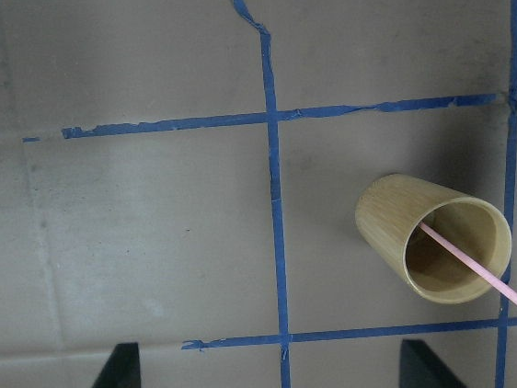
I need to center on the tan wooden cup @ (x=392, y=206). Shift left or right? Right
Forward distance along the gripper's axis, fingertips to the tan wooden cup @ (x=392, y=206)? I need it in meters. 0.198 m
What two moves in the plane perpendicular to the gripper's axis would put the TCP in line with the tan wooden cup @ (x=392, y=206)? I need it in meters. Right 0.118 m, up 0.032 m
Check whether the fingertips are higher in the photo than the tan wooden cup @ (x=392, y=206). No
